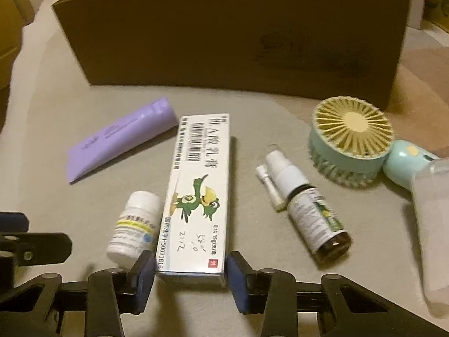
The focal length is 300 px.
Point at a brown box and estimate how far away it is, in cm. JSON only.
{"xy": [297, 18], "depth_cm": 19.2}
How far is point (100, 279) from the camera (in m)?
0.089
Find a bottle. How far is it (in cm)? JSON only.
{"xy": [328, 241], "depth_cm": 15.1}
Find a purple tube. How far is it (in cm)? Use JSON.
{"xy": [155, 118], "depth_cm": 24.2}
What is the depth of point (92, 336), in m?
0.060
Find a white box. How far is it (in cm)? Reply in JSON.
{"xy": [192, 241], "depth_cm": 14.3}
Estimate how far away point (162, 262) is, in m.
0.140
